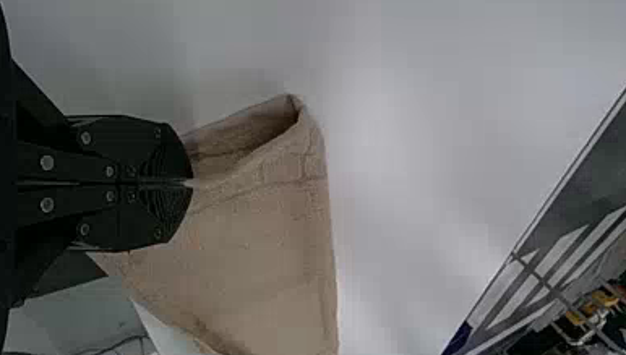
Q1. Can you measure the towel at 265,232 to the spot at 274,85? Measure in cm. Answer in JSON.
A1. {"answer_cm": 12.7}

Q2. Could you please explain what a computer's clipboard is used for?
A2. It temporarily stores content you copy or cut so that you can paste it elsewhere.

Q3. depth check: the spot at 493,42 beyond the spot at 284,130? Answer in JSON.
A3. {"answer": true}

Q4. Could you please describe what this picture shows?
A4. A black gripper is closed on a tan cloth over a smooth white surface, with some metal bars and yellowish parts visible at the lower right.

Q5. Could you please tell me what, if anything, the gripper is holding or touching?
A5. A piece of beige cloth

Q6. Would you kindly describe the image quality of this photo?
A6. Slightly soft and low resolution

